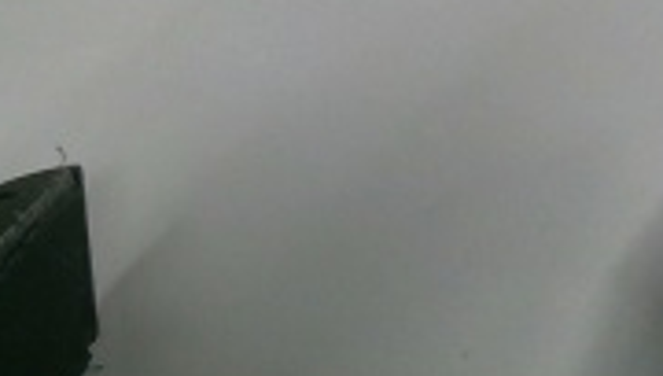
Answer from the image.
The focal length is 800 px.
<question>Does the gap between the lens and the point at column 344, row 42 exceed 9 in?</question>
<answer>no</answer>
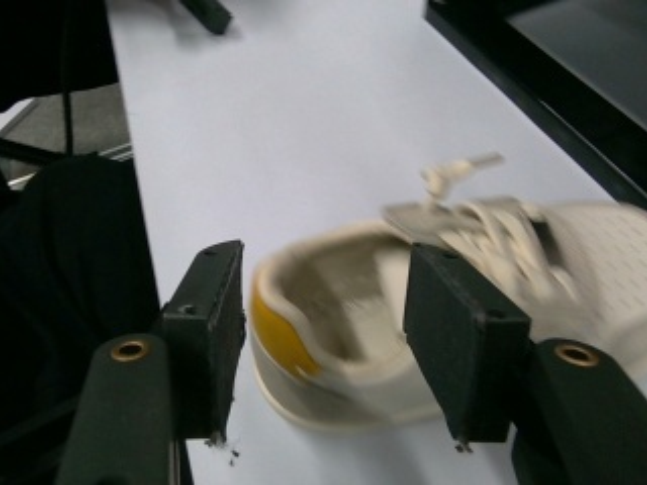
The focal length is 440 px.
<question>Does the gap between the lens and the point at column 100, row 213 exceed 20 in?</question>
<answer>no</answer>
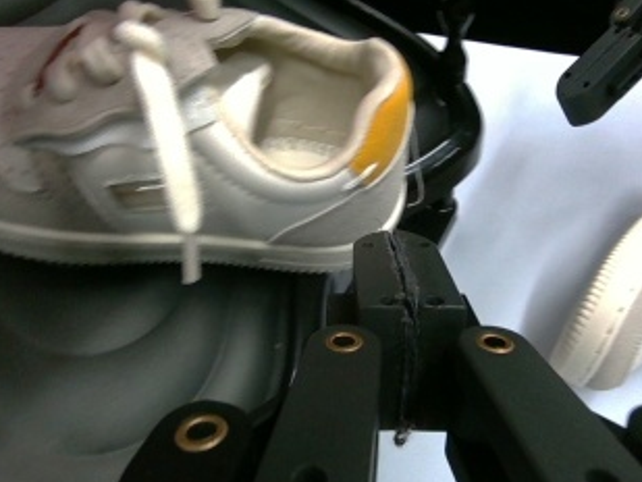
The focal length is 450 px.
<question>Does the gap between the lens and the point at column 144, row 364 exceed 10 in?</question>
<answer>no</answer>
